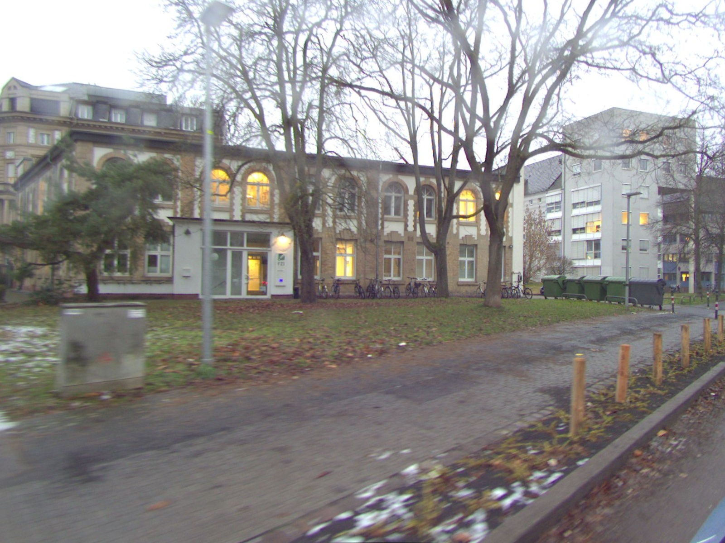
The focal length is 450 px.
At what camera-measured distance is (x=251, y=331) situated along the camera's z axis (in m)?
9.56

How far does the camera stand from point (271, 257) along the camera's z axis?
2304 centimetres

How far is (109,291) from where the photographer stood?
69.8 feet

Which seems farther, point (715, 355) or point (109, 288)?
point (109, 288)

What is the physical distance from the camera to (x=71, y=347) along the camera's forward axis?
16.2 ft

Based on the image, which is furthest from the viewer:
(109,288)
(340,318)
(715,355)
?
(109,288)

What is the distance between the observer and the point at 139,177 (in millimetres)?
16667

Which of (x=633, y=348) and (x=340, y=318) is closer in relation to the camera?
(x=633, y=348)

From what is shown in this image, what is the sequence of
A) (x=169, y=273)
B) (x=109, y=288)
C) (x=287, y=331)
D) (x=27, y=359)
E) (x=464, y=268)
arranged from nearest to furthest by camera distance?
(x=27, y=359), (x=287, y=331), (x=109, y=288), (x=169, y=273), (x=464, y=268)

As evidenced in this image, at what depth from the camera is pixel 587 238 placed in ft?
172

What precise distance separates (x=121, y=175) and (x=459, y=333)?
44.1 feet

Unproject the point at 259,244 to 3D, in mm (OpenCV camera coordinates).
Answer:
(-5157, -1326, 22913)

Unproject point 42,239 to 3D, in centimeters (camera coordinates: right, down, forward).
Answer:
(-1073, -106, 1573)

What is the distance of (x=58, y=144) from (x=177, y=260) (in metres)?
6.63

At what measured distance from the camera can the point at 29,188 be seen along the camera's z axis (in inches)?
1286

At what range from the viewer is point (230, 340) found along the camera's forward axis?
8242 mm

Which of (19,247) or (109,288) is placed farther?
(109,288)

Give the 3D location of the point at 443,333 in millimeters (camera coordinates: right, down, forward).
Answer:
(1711, 1251, 9326)

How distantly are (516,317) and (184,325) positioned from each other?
877cm

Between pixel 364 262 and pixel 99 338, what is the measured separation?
21360 millimetres

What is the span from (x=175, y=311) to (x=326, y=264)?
1204 cm

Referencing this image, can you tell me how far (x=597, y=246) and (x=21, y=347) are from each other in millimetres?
56784

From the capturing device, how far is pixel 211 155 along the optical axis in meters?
6.22
